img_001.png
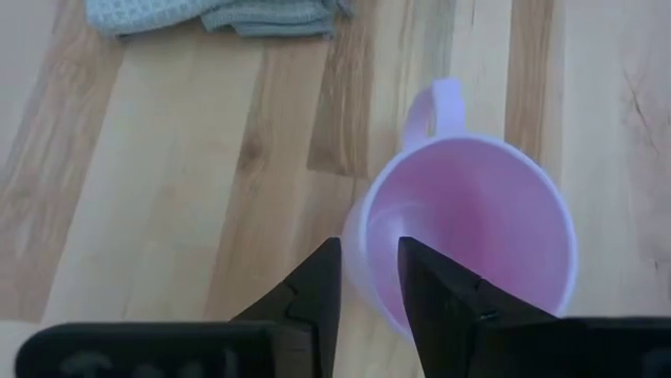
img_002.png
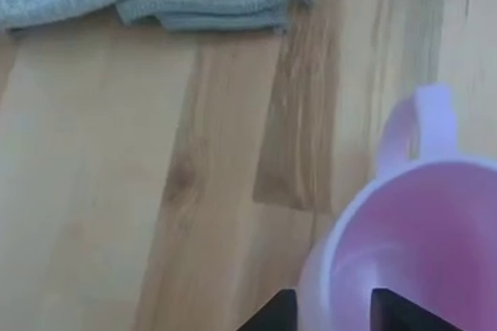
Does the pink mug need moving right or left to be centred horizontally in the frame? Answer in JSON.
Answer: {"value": "left"}
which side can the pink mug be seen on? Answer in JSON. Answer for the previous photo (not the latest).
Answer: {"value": "right"}
